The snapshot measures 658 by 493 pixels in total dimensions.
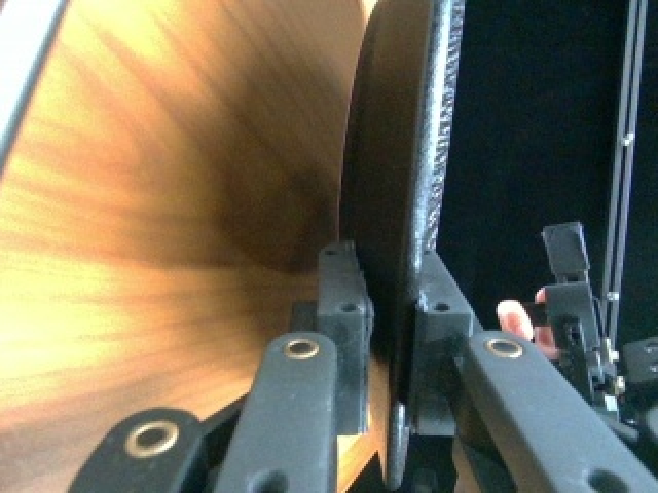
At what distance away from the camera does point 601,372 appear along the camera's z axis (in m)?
0.251

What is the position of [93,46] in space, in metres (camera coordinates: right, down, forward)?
(-0.041, -0.035, 0.079)

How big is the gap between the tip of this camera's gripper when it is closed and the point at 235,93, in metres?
0.062

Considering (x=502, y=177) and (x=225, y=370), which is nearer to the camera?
(x=225, y=370)

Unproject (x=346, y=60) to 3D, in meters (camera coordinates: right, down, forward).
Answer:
(0.008, -0.085, 0.202)

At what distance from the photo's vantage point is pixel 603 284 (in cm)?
94.6

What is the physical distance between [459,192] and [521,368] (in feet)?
3.322

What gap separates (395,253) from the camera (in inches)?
3.34

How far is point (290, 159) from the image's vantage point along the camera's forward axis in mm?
160

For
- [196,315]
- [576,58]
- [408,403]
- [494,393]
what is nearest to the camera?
[494,393]

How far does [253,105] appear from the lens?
13.2cm

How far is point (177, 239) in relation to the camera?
0.107 meters

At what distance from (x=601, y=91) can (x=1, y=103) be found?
1.188m

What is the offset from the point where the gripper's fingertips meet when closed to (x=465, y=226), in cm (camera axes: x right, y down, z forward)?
(30.2, -5.2, 90.3)

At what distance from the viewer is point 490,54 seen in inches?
41.44

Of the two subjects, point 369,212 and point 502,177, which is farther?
point 502,177

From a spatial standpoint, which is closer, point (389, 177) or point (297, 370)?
point (297, 370)

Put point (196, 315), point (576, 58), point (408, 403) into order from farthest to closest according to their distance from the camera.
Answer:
1. point (576, 58)
2. point (196, 315)
3. point (408, 403)

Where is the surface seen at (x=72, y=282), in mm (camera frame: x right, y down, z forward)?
(-46, 7, 81)

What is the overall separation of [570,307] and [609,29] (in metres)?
1.058

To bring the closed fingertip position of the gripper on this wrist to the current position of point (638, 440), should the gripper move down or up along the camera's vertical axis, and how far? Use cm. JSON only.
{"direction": "down", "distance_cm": 1.7}

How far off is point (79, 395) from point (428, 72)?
0.286 feet

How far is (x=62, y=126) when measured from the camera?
0.075m

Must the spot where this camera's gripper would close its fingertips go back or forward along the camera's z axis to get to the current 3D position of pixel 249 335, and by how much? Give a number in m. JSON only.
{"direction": "forward", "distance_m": 0.034}

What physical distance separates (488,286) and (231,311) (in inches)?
37.04

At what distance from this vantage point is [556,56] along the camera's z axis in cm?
102.2

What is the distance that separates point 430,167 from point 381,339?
0.036 meters
